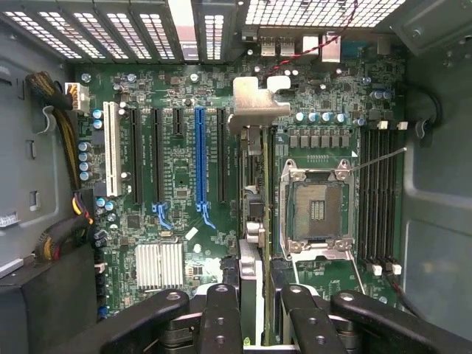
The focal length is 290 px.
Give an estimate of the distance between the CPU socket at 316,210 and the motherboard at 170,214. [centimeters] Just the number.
14.5
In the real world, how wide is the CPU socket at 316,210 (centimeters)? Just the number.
7.7
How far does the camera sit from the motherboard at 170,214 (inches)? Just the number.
11.1
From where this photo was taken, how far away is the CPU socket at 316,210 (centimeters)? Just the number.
29.2
